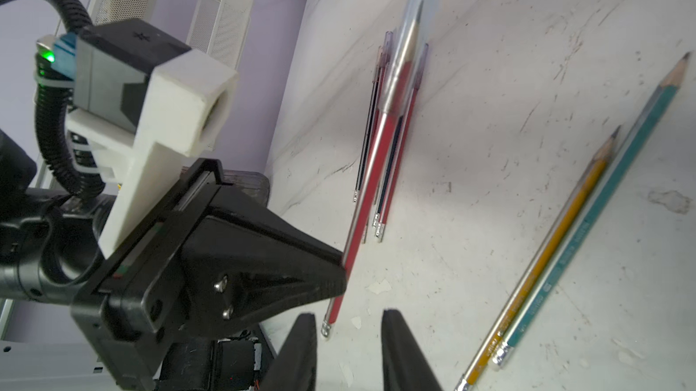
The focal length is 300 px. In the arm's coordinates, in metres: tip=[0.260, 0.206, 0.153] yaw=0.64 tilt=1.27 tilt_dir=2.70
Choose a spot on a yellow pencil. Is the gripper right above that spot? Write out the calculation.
Yellow pencil: pixel (602, 157)
Where the gripper would land: (562, 337)
Error right in the picture ~ 0.050 m
Error up in the picture ~ 0.079 m
Picture right, in the arm's axes = (cos(yaw), sin(yaw)) = (cos(0.64), sin(0.64)) = (0.802, 0.597)
Picture up, in the arm's axes = (-sin(yaw), cos(yaw)) = (-0.597, 0.802)
Move = error right * picture right + error up * picture up = 0.050 * (0.802, 0.597) + 0.079 * (-0.597, 0.802) = (-0.007, 0.093) m
Target = tip + move = (0.260, 0.206) + (-0.007, 0.093) = (0.253, 0.299) m
Length of the move = sqrt((-0.007)**2 + 0.093**2) = 0.093 m
Lined up (within 0.02 m)? 0.093 >= 0.02, so no
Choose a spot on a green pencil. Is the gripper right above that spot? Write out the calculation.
Green pencil: pixel (664, 94)
Where the gripper would land: (562, 337)
Error right in the picture ~ 0.083 m
Error up in the picture ~ 0.096 m
Picture right, in the arm's axes = (cos(yaw), sin(yaw)) = (cos(0.64), sin(0.64)) = (0.802, 0.597)
Picture up, in the arm's axes = (-sin(yaw), cos(yaw)) = (-0.597, 0.802)
Move = error right * picture right + error up * picture up = 0.083 * (0.802, 0.597) + 0.096 * (-0.597, 0.802) = (0.009, 0.127) m
Target = tip + move = (0.260, 0.206) + (0.009, 0.127) = (0.269, 0.333) m
Length of the move = sqrt(0.009**2 + 0.127**2) = 0.127 m
Lined up (within 0.02 m)? 0.127 >= 0.02, so no
